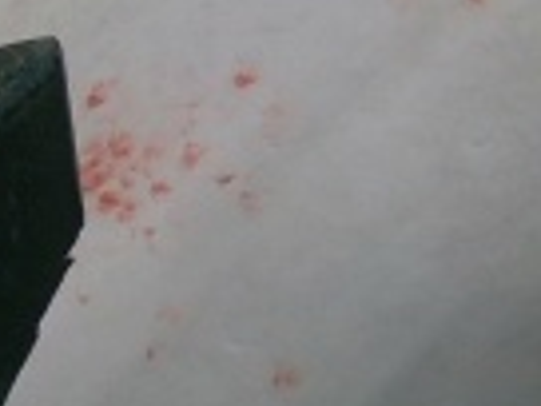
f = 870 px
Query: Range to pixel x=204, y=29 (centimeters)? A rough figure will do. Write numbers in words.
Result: seventeen centimetres
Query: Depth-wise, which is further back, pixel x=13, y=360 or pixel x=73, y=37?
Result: pixel x=73, y=37
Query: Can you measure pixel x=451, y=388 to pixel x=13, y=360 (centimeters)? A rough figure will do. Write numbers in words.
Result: six centimetres
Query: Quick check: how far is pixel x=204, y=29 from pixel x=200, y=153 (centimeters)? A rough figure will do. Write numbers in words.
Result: three centimetres
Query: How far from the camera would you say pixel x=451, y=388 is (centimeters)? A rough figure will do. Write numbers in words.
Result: thirteen centimetres
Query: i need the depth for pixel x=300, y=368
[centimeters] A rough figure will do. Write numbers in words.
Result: fourteen centimetres
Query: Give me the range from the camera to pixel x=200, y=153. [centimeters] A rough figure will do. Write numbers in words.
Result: sixteen centimetres
